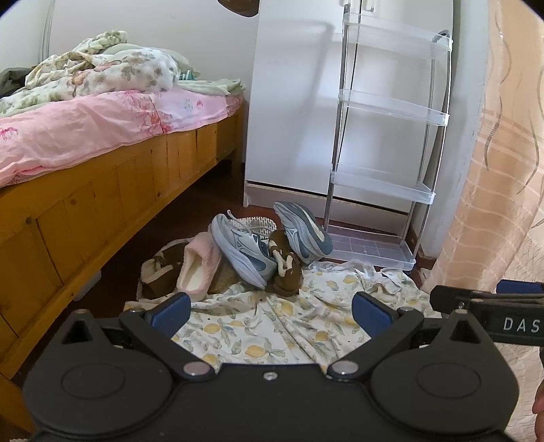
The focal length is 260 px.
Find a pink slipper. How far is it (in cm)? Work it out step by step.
Position in the image: (201, 254)
Opposite edges: (183, 259), (215, 273)
Size in pixels = sqrt((215 - 183)^2 + (273 - 259)^2) = 35 px
Actual size ≈ 9.0 cm
Distance = focal length * actual size / size in pixels = 260 * 9.0 / 35 = 66.9 cm
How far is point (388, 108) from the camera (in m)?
0.575
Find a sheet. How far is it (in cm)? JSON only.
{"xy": [102, 129], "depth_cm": 36.6}
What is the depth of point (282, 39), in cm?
69.7
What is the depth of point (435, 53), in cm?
53.0
